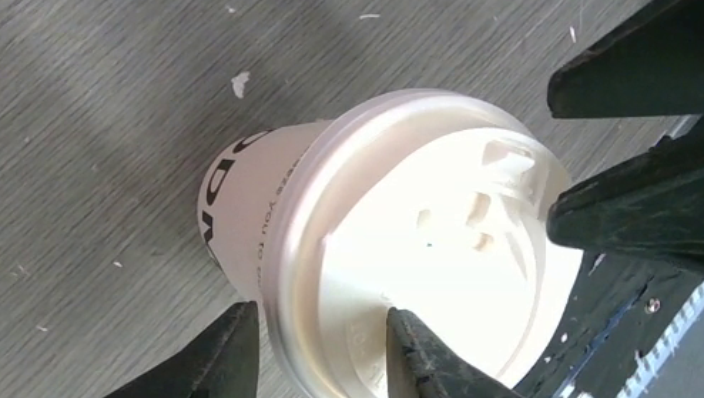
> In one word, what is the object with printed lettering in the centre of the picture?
Cup
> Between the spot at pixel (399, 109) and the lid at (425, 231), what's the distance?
2.9 cm
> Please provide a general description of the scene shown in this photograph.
A disposable cup with a pale plastic lid lies on its side on a grey, streaked surface scattered with small light flecks. Dark gripper fingers reach in from the right and bottom edges of the view. Dark printed lettering is visible on the side of the cup.
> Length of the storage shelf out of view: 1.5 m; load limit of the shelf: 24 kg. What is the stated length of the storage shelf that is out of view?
1.5 m
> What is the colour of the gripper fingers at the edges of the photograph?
Black
